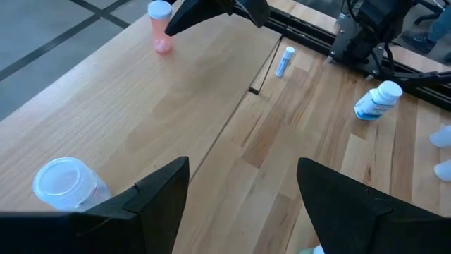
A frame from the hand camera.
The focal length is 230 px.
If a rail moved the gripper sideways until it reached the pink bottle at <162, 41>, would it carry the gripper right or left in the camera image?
left
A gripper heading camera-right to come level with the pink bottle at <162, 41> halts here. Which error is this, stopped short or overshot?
overshot
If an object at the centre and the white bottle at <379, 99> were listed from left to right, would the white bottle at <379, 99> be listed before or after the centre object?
after
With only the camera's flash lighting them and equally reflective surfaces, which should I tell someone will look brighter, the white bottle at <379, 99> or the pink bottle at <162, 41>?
the pink bottle
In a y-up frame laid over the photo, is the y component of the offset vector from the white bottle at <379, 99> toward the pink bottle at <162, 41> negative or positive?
positive
